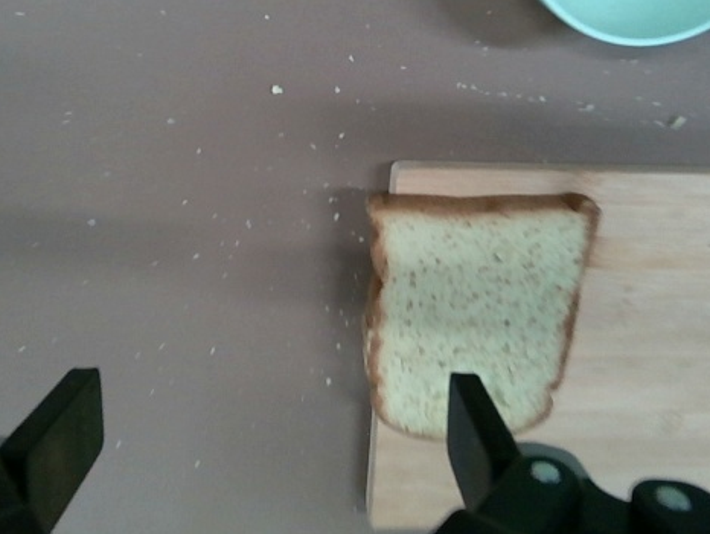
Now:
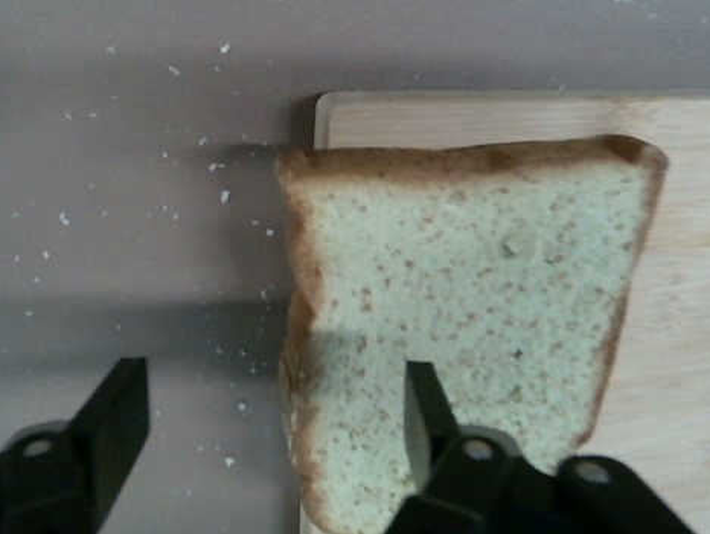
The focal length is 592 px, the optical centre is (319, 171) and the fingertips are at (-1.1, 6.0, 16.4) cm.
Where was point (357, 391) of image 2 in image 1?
[406, 334]
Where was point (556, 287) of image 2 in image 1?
[530, 283]
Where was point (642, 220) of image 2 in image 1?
[585, 246]
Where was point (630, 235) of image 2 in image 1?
[578, 255]
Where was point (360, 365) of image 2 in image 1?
[408, 318]
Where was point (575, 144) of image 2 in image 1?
[543, 197]
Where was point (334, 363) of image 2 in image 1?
[393, 315]
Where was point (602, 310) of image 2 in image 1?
[562, 300]
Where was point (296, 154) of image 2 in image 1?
[377, 196]
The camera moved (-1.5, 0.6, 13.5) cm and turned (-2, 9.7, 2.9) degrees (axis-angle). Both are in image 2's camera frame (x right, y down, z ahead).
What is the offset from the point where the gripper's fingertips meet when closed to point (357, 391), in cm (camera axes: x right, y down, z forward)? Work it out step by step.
In image 1: (406, 334)
Lens distortion: small
Without the rotation = (406, 334) rotated by (2, -9.7, -2.9) degrees = (312, 308)
Disparity in y = 308 - 391 = -83 px
Pixels from centre = 308 - 171 = 137 px
Depth = (focal length × move down - pixels from centre × move ahead) / disparity = (592 × 0.6 - 137 × 13.5) / (-83) = (355.2 - 1849.5) / (-83) = -1494.3 / (-83) = 18.0 cm
Right of the camera = (x - centre x) × depth / focal length = (357 - 319) × 18.0 / 592 = 1.2 cm
Down from the camera = (y - centre y) × depth / focal length = (391 - 171) × 18.0 / 592 = 6.7 cm
From the fingertips = (right, down, depth) - fingertips = (1.2, 6.7, 18.0) - (-1.1, 6.0, 16.4) = (2.3, 0.7, 1.6) cm
Between the fingers? no
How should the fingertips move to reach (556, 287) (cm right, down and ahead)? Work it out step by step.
In image 1: (530, 283)
Lens distortion: small
Without the rotation = (530, 283) rotated by (2, -9.7, -2.9) degrees = (426, 249)
Disparity in x = 426 - 556 = -130 px
Pixels from centre = 426 - 319 = 107 px
Depth = (focal length × move right - pixels from centre × move ahead) / disparity = (592 × (-1.5) - 107 × 13.5) / (-130) = (-888 - 1444.5) / (-130) = -2332.5 / (-130) = 17.9 cm
Right of the camera = (x - centre x) × depth / focal length = (556 - 319) × 17.9 / 592 = 7.2 cm
Down from the camera = (y - centre y) × depth / focal length = (287 - 171) × 17.9 / 592 = 3.5 cm
From the fingertips = (right, down, depth) - fingertips = (7.2, 3.5, 17.9) - (-1.1, 6.0, 16.4) = (8.3, -2.5, 1.5) cm
Between the fingers? no
